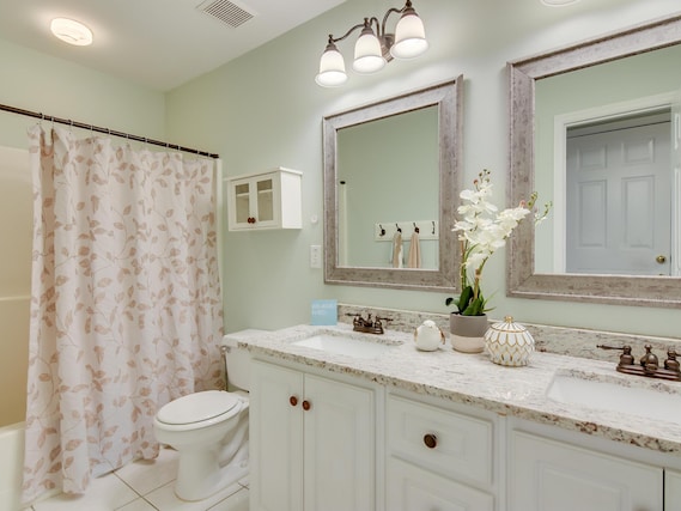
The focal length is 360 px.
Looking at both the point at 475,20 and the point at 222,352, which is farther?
the point at 222,352

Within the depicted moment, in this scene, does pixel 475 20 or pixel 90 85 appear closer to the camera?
pixel 475 20

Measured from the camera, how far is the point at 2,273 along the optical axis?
239 centimetres

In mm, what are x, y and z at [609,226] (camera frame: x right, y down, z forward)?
(933, -99, 1233)

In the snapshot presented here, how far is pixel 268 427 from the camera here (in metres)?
1.45

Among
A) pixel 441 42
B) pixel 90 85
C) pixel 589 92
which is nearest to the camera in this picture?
pixel 589 92

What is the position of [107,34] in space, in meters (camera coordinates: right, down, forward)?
(-1.41, -1.34, 2.18)

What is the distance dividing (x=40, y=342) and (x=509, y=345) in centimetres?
214

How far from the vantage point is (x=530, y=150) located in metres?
1.36

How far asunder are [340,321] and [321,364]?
67cm

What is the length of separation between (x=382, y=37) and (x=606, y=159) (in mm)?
1058

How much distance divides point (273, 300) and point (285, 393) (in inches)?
37.5

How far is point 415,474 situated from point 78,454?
5.65ft

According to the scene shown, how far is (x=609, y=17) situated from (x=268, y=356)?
5.71ft

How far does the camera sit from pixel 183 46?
231 cm

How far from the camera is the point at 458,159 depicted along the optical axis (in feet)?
4.99

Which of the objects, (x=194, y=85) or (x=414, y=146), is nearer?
(x=414, y=146)

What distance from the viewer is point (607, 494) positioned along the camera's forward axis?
784 mm

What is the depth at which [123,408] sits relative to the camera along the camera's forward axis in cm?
202

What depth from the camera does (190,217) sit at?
2.38 m

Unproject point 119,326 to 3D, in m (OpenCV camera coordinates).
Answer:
(-1.23, 0.39, 2.00)

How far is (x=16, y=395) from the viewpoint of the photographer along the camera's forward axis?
234cm

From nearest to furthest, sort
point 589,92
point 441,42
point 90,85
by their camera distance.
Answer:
1. point 589,92
2. point 441,42
3. point 90,85
